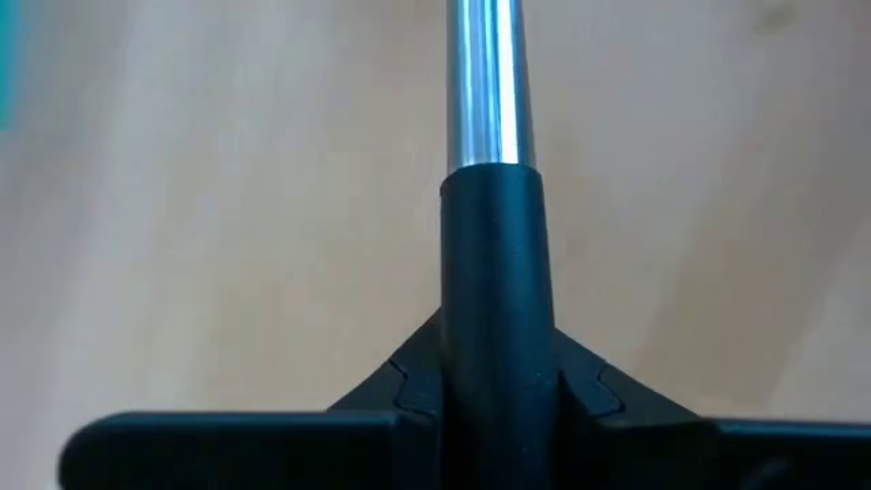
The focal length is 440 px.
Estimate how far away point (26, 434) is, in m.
0.209
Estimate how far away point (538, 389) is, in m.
0.068
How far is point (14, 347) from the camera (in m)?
0.206
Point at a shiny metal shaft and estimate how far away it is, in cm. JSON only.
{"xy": [486, 82], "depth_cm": 8.4}
